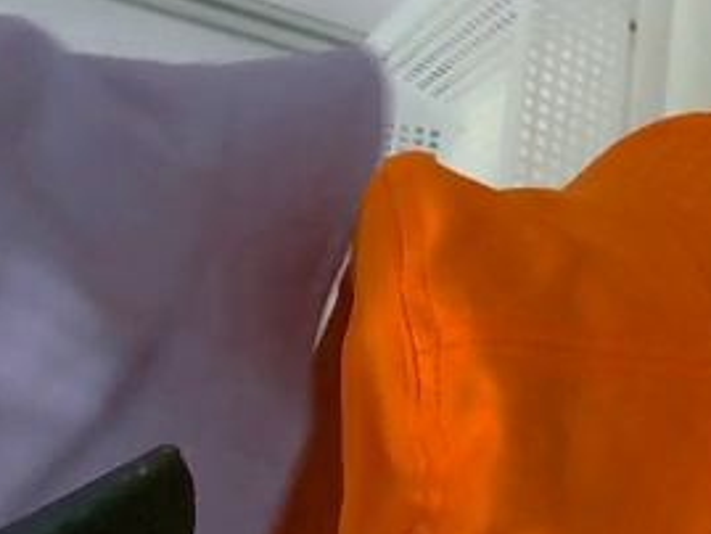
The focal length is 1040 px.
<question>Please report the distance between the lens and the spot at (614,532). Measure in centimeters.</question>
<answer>23.1 cm</answer>
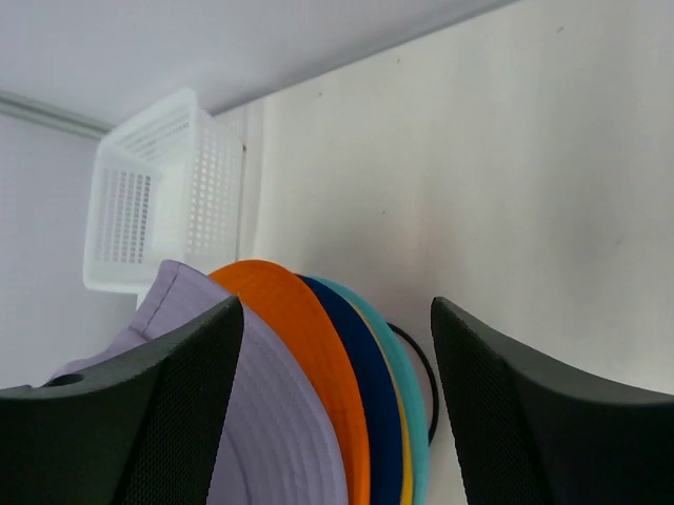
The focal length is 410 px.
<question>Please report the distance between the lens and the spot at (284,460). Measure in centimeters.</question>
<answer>20.6 cm</answer>
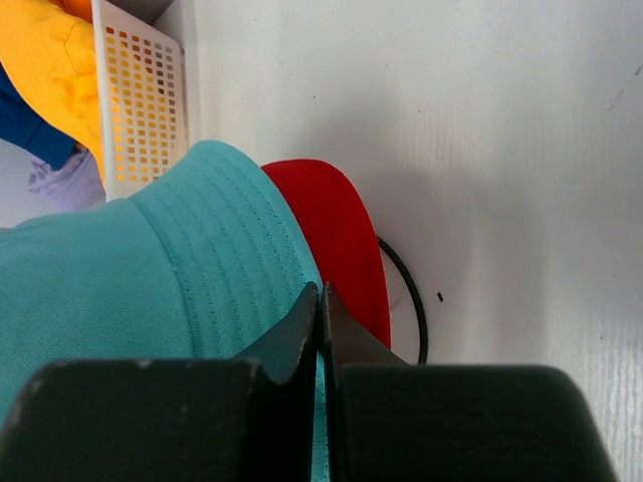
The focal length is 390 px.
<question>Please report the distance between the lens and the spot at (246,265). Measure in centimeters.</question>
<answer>14.7 cm</answer>
